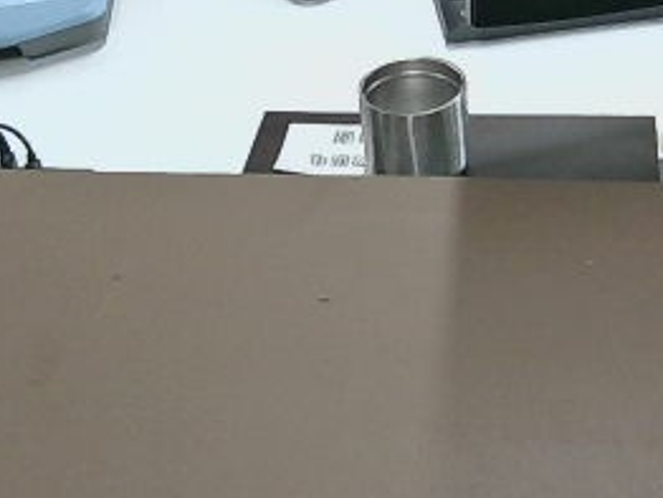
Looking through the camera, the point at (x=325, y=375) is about 486 millimetres away.
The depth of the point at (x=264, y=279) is 533 millimetres.
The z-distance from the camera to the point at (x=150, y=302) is 530 millimetres.
